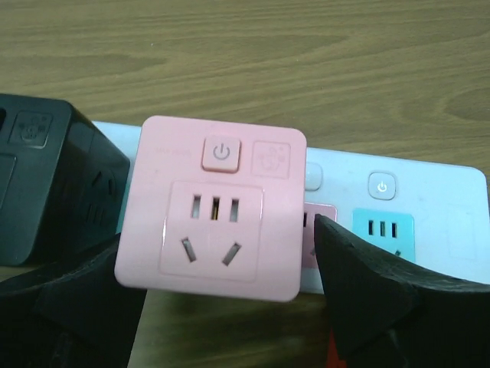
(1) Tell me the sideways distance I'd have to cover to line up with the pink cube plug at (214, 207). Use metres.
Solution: 0.006 m to the left.
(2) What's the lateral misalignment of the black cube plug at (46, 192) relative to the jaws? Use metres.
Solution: 0.062 m to the left, roughly.
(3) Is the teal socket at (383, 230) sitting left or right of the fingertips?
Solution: For the teal socket at (383, 230), it's right.
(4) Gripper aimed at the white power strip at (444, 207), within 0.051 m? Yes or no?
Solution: no
